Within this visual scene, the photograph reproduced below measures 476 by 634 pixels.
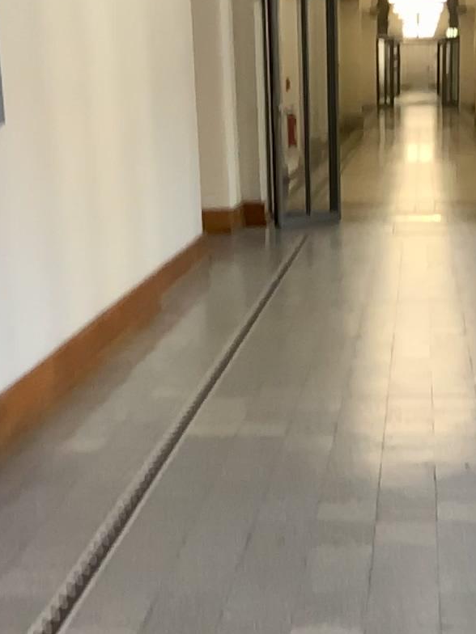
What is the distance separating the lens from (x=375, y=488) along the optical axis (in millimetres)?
4476

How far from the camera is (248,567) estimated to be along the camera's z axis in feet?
12.6

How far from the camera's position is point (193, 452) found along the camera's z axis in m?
4.94

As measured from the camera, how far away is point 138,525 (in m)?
4.23
